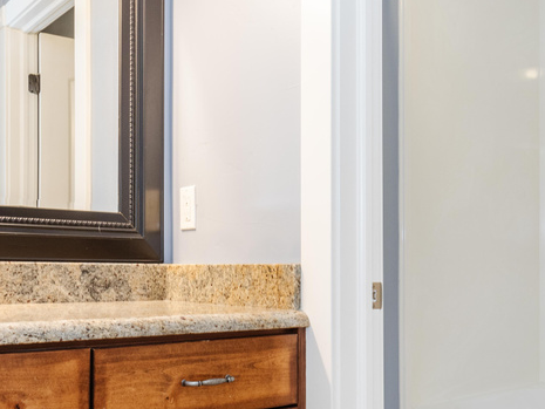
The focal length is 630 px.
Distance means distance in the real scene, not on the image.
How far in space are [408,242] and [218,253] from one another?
1061mm

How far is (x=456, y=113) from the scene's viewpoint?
2.64 meters

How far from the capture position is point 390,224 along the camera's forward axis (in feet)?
7.80

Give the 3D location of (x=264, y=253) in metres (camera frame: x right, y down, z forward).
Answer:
(-0.02, 0.11, 1.43)

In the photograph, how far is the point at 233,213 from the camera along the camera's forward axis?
1.52 meters

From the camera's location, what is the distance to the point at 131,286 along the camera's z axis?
63.4 inches

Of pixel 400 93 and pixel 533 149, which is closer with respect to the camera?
pixel 400 93

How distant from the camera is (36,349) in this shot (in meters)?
0.91

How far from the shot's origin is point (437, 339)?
8.08 ft

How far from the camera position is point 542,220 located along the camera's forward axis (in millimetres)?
3045

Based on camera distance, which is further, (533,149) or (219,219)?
(533,149)

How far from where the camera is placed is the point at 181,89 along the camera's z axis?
1.74 meters

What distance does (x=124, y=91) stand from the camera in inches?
66.8

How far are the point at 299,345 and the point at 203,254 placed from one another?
0.43 m

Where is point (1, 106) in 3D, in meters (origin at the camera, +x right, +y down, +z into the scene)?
(-0.65, -0.23, 1.49)

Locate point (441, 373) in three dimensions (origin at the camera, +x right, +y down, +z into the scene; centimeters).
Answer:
(64, 65, 246)

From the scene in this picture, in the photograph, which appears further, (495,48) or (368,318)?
(495,48)

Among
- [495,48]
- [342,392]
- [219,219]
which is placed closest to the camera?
[342,392]

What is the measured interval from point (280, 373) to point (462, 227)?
159 centimetres

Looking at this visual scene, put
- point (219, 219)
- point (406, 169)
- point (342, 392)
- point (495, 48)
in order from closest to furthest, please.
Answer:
point (342, 392), point (219, 219), point (406, 169), point (495, 48)

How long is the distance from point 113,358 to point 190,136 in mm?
821

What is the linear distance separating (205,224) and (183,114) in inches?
12.6

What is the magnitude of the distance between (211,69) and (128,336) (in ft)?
2.77
